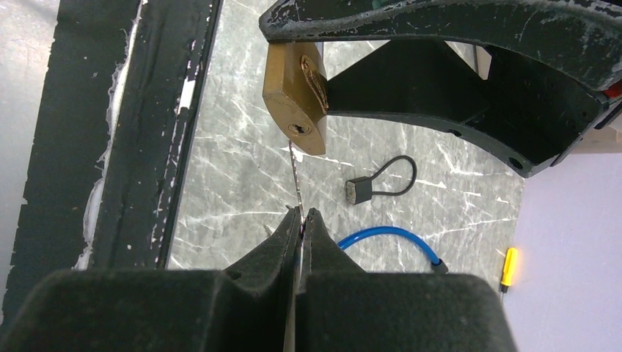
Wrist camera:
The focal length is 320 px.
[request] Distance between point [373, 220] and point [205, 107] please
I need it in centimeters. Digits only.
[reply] 28.8
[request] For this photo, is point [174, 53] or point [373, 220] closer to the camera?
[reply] point [174, 53]
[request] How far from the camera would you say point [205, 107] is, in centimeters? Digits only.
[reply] 34.0
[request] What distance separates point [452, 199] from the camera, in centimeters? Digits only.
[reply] 58.1
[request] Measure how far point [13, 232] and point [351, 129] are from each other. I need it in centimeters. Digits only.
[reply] 36.9
